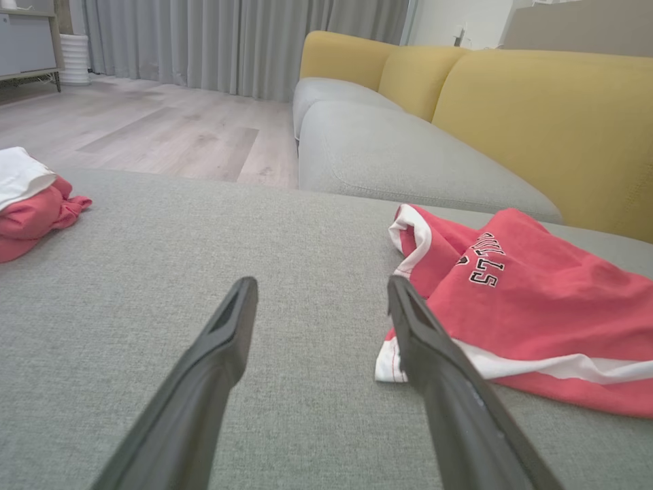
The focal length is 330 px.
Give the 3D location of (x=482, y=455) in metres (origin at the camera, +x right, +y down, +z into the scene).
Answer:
(0.027, 0.036, 0.055)

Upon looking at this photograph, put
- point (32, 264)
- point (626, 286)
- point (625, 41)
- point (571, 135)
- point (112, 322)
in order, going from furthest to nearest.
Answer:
point (625, 41) > point (571, 135) > point (626, 286) > point (32, 264) > point (112, 322)

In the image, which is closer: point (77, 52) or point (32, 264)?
point (32, 264)

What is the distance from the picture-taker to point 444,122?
151.0 cm

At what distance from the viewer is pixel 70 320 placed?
20.4cm

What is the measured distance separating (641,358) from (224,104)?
316.2 cm

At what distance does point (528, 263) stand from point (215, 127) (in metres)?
2.25

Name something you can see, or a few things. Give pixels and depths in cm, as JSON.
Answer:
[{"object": "red shorts", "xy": [558, 312], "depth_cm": 24.6}]

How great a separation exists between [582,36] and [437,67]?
23.76 inches

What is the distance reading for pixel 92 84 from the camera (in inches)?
108.73

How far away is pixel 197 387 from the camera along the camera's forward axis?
0.214 ft

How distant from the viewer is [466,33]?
2.06 meters

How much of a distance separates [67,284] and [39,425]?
0.11 m

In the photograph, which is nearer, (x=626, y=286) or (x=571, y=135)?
(x=626, y=286)

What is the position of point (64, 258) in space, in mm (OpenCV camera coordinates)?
(-207, 11, 253)

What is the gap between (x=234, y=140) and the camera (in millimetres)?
1974

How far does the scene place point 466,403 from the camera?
6.3 cm

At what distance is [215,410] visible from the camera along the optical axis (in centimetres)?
6.8
